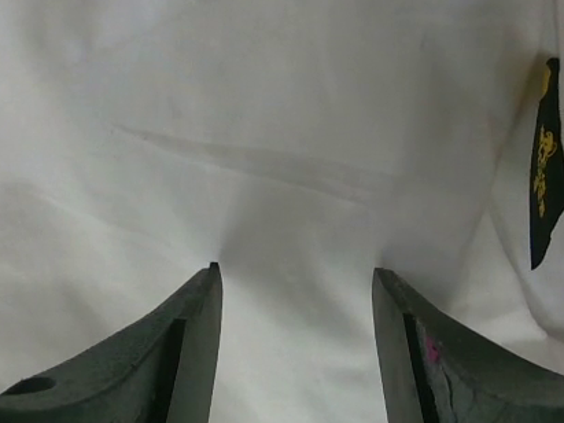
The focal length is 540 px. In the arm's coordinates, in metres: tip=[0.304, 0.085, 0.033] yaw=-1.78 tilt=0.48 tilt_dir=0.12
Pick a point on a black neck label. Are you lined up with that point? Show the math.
Black neck label: at (544, 170)
Where the gripper would land: (301, 265)
Gap right in the image: about 0.060 m
Gap up in the image: about 0.035 m
Image right, in the arm's axes = (cos(yaw), sin(yaw)) = (cos(-1.78), sin(-1.78)) = (-0.208, -0.978)
Image up, in the arm's axes = (-sin(yaw), cos(yaw)) = (0.978, -0.208)
Move = gap right * image right + gap up * image up = 0.060 * (-0.208, -0.978) + 0.035 * (0.978, -0.208) = (0.022, -0.066) m
Goal = tip + move = (0.304, 0.085) + (0.022, -0.066) = (0.326, 0.019) m
Distance to move = sqrt(0.022^2 + (-0.066)^2) = 0.070 m
Lined up (within 0.02 m)? 0.070 >= 0.02, so no
